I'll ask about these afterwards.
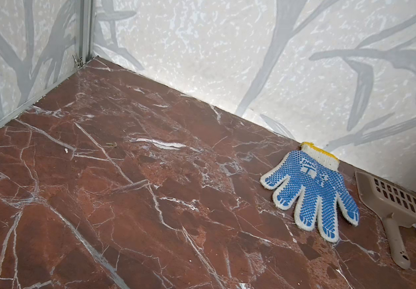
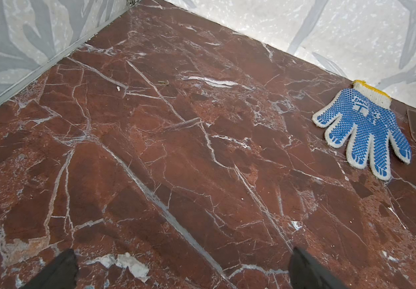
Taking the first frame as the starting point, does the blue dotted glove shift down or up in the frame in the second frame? up
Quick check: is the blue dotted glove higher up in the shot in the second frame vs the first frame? yes
